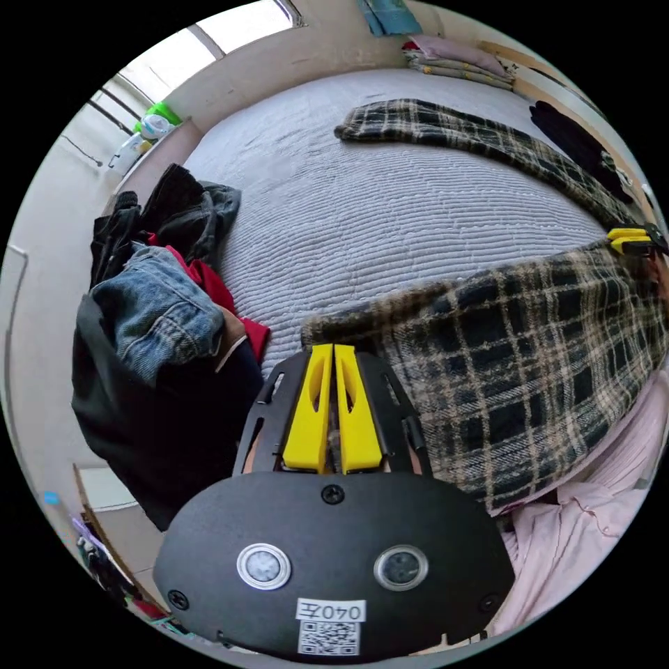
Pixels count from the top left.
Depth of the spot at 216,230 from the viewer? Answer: 30.3 centimeters
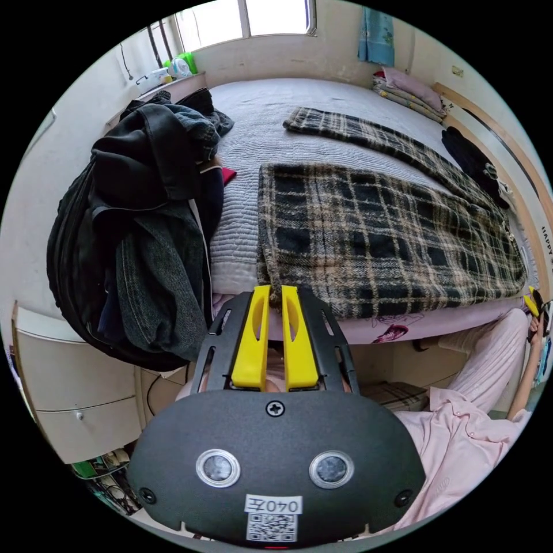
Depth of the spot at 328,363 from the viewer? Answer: 6.7 centimeters
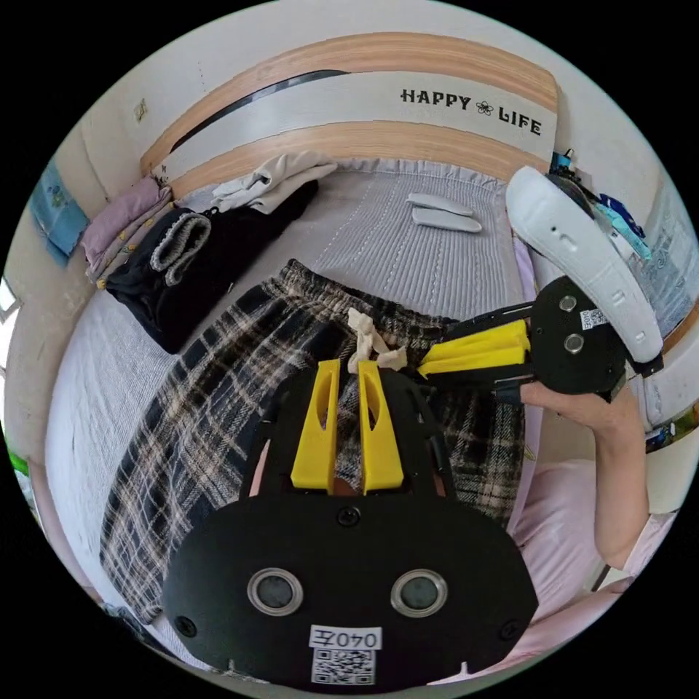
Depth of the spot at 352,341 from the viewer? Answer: 23.4 centimeters
